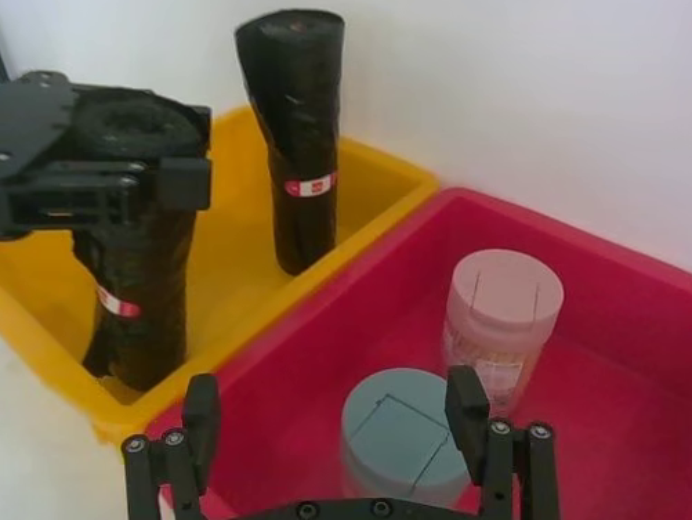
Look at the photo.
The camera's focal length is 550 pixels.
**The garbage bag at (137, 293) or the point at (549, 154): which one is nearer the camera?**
the garbage bag at (137, 293)

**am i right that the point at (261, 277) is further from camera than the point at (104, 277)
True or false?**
true

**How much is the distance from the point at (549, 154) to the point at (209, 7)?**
about 26.6 centimeters

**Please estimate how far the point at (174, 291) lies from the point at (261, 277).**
about 11.4 centimeters

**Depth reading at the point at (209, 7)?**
about 39.5 centimeters

